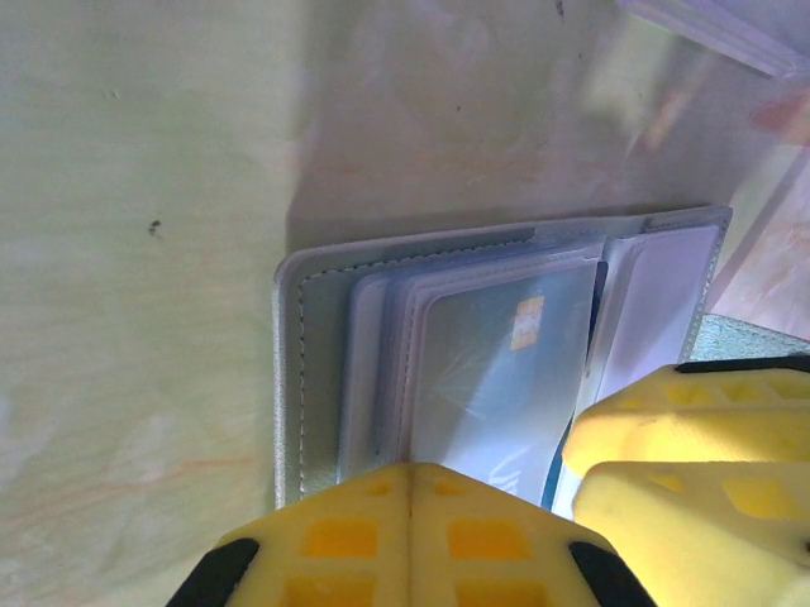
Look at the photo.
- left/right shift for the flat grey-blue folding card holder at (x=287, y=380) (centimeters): left: 2.0
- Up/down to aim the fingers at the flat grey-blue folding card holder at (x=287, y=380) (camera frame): up
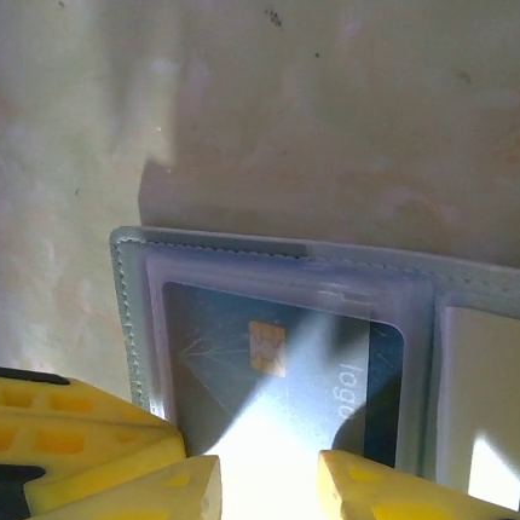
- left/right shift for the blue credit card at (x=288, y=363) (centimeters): right: 0.4
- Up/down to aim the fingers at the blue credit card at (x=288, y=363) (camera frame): up
